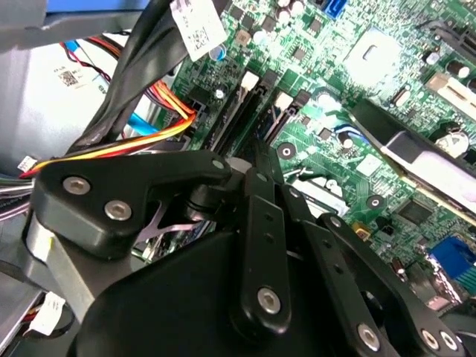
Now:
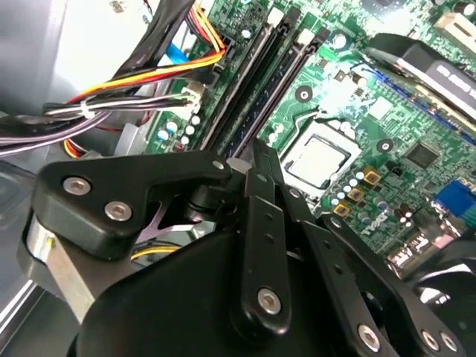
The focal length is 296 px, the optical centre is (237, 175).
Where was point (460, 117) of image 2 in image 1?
[452, 208]
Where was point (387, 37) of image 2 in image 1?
[371, 110]
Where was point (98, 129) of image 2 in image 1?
hidden
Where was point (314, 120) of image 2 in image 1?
[297, 177]
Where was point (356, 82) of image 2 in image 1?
[342, 142]
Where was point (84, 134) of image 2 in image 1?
hidden
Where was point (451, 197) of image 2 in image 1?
[447, 254]
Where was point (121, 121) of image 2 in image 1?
hidden
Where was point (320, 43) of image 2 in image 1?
[299, 106]
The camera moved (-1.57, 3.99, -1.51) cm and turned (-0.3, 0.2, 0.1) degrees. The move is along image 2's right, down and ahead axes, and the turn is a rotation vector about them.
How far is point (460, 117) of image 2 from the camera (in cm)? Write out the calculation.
Same point in image 1: (452, 208)
Lens distortion: small
With the camera's turn undone = (452, 208) rotated by (0.3, -0.2, -0.1) degrees = (450, 206)
Disparity in y = 206 − 117 = 89 px
Pixels from centre = 206 − 175 = 31 px
Depth = (focal length × move down − pixels from centre × move ahead) / disparity = (296 × 3.99 − 31 × (-1.51)) / 89 = (1181.04 − (-46.81)) / 89 = 1227.85 / 89 = 13.8 cm
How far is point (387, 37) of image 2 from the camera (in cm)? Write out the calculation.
Same point in image 1: (371, 110)
Lens distortion: small
With the camera's turn undone = (371, 110) rotated by (0.3, -0.2, -0.1) degrees = (370, 108)
Disparity in y = 108 − 37 = 71 px
Pixels from centre = 108 − 175 = -67 px
Depth = (focal length × move down − pixels from centre × move ahead) / disparity = (296 × 3.99 − (-67) × (-1.51)) / 71 = (1181.04 − 101.17) / 71 = 1079.87 / 71 = 15.2 cm
